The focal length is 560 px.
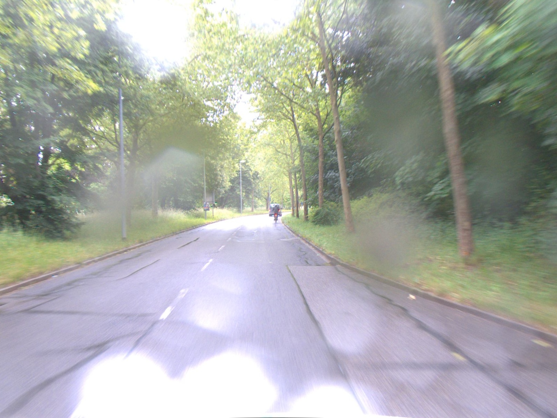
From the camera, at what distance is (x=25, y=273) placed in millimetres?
12272

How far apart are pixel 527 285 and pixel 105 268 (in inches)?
438

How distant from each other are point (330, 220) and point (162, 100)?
12.3 m

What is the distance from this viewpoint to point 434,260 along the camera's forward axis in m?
12.3

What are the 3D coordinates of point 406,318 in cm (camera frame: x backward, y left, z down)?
(-796, -180, 147)

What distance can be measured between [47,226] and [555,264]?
18611 mm

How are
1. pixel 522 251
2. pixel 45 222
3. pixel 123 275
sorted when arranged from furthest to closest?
pixel 45 222, pixel 123 275, pixel 522 251

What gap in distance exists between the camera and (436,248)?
14.0 meters

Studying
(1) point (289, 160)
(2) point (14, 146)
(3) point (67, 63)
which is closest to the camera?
(3) point (67, 63)

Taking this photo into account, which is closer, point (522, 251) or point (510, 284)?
point (510, 284)

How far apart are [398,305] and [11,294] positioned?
289 inches

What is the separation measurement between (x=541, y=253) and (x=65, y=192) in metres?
19.0

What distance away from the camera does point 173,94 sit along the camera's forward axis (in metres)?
31.6

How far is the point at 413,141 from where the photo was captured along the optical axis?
67.5 feet

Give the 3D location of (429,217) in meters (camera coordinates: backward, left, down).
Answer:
(-19.58, -5.24, 0.27)

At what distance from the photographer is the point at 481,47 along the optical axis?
631 cm

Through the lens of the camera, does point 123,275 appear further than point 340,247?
No

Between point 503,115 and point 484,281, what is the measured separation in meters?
5.80

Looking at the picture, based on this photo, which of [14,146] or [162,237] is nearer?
[14,146]

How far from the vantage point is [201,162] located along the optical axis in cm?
6415

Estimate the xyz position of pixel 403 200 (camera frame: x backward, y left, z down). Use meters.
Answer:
(-23.94, -5.34, -0.36)

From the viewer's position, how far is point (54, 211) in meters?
22.7

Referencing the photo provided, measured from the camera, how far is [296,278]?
12600mm
